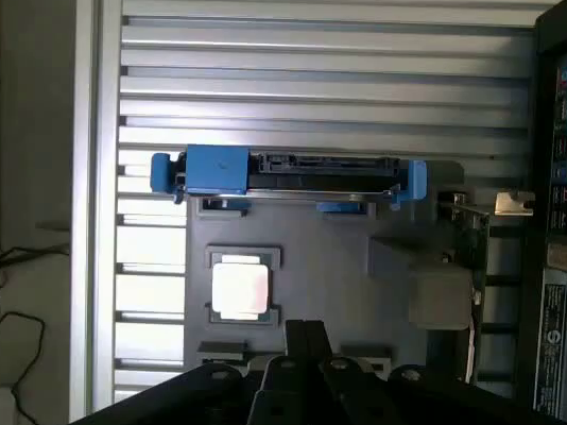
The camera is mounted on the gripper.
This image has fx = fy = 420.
The spot at (431, 266) appears at a camera distance of 199 mm.
The z-distance from the camera to the spot at (383, 13) is 330 mm.
The spot at (476, 370) is at a depth of 260 mm.
Taking depth into account, the spot at (358, 138) and the spot at (562, 273) are 185 mm apart.
Seen from the camera, the spot at (362, 253) lies at a depth of 330 mm.
